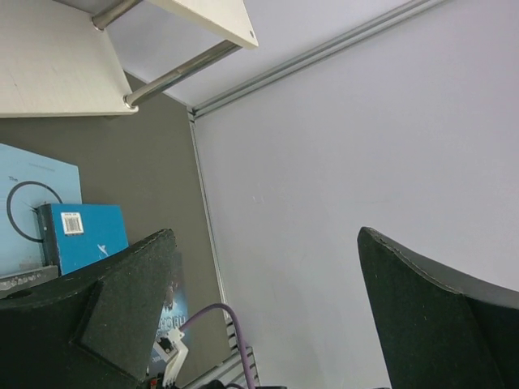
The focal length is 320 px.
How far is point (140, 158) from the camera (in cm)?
70.6
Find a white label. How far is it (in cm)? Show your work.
Pixel: (73, 224)
Endpoints: (70, 212), (74, 233)
Span in the image = √((74 − 70)² + (233 − 212)²) = 21 px
True span ≈ 3.1 cm
Depth = focal length × true span / span in the image = 320 × 3.1 / 21 = 47.2 cm
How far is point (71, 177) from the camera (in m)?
0.517
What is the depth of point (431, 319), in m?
0.082
